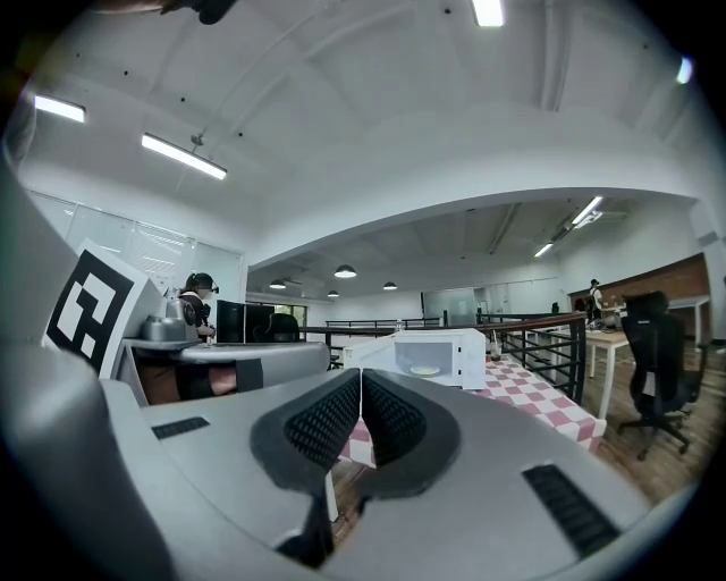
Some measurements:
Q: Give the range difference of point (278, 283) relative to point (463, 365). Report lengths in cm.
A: 470 centimeters
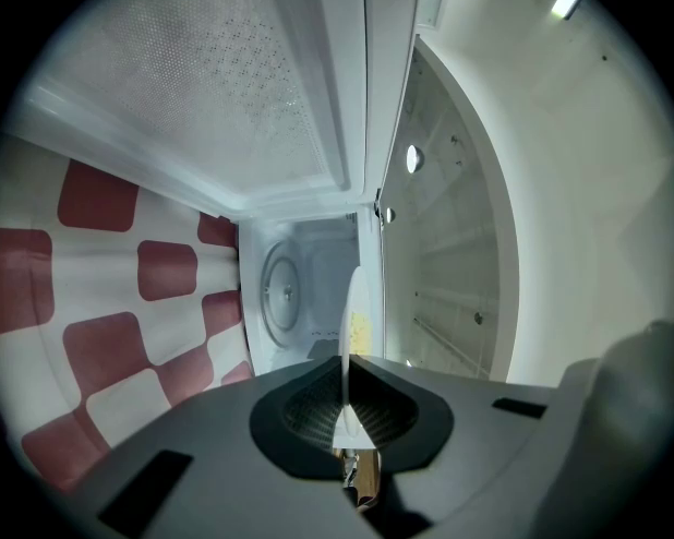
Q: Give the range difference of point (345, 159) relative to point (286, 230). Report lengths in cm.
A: -24 centimeters
